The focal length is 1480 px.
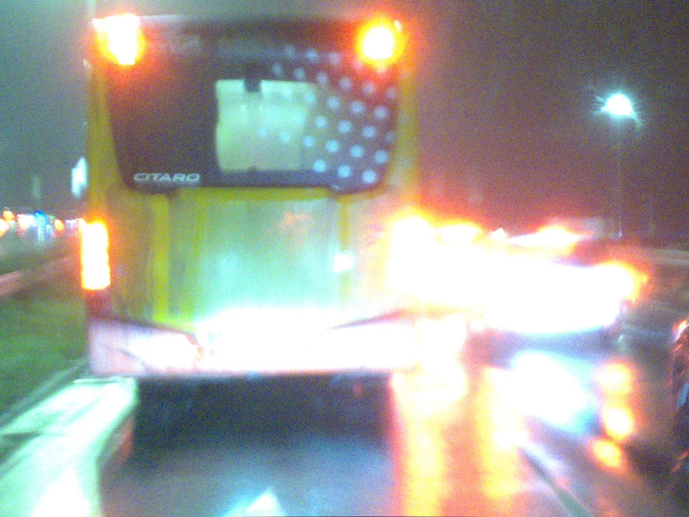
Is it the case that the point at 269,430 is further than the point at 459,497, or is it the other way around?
the point at 269,430

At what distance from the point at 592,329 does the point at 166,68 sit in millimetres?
8593

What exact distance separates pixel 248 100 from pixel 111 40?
3.60 ft

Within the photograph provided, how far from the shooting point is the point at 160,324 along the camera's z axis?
10.8 metres

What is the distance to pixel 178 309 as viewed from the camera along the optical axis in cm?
1073

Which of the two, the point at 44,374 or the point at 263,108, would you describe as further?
the point at 44,374

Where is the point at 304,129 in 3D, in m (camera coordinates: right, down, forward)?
(-0.29, -0.93, 10.71)

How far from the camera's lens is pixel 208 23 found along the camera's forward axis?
1070cm

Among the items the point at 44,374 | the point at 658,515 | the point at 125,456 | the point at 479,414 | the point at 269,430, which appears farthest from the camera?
the point at 44,374

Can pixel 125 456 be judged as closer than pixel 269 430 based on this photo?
Yes

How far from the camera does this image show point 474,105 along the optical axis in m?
58.4

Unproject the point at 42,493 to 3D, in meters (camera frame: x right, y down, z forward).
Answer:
(-1.74, 1.34, 8.53)

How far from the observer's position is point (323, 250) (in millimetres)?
10747

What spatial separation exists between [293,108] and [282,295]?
1.35 metres

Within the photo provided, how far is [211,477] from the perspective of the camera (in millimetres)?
10762

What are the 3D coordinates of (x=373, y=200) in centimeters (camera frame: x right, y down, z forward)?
(21, -42, 1078)

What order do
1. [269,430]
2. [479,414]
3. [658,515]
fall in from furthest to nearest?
[479,414] → [269,430] → [658,515]

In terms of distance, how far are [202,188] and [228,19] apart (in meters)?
1.24

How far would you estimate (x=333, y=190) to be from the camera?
10.7 meters

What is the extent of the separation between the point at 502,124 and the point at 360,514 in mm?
48568

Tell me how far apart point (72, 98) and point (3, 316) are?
8.35m

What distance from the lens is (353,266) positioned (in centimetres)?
1077

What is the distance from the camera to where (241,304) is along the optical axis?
10740mm
